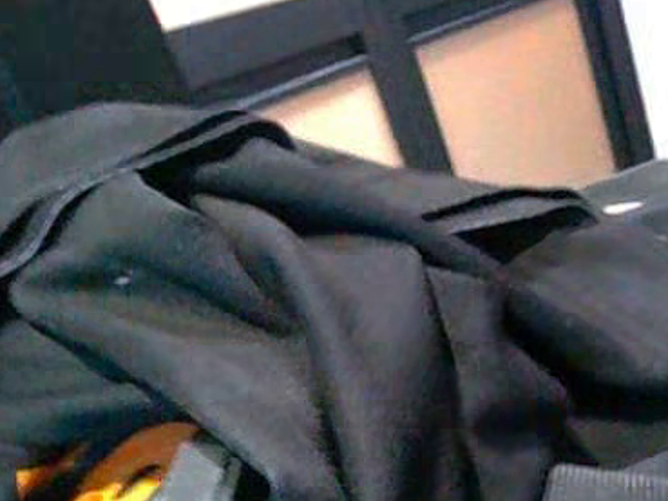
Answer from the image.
Question: distance from the point at x=486, y=232 to the point at x=583, y=230 in cm? Answer in JSON.
Answer: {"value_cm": 2.0}

Question: Could you tell me how far apart the point at x=20, y=317 and the point at x=629, y=301 really are in cm? Answer in JSON.
Answer: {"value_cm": 10.4}

Question: The point at x=486, y=232 or the point at x=20, y=317: which one is nearer the camera? Answer in JSON.
Answer: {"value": "point at x=20, y=317"}

Question: Give me the range from the camera to the point at x=605, y=122. Measure in cm. Answer in JSON.
Answer: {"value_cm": 101.8}

Question: The point at x=136, y=451 — depth in cm? Answer in JSON.
Answer: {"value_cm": 10.8}

Question: Find the distance between the point at x=629, y=301 and the camera. Measure in cm. Answer in JSON.
Answer: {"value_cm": 13.1}

Question: From the point at x=605, y=122, how far is the point at x=136, y=451 in cm? Answer in JSON.
Answer: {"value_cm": 102.2}

